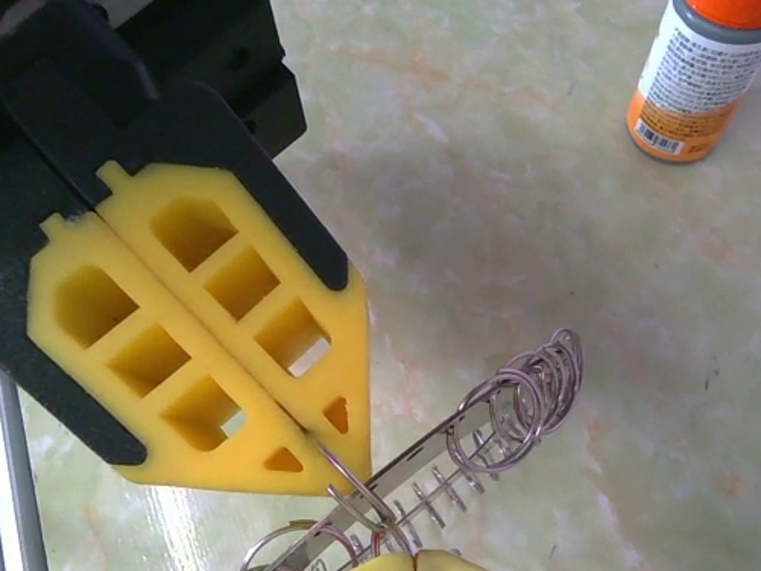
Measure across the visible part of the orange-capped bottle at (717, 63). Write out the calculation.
True size ≈ 5.1 cm
Endpoints: (659, 28), (750, 83)
Apparent size = sqrt((750 - 659)^2 + (83 - 28)^2) = 106 px
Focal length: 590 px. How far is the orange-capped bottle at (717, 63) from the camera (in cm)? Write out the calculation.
Depth = focal length * true size / apparent size = 590 * 5.1 / 106 = 28.4 cm
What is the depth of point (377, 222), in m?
0.335
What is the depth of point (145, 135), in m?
0.088
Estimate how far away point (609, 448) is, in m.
0.282
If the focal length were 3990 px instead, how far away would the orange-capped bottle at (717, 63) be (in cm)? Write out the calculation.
Depth = focal length * true size / apparent size = 3990 * 5.1 / 106 = 192.0 cm
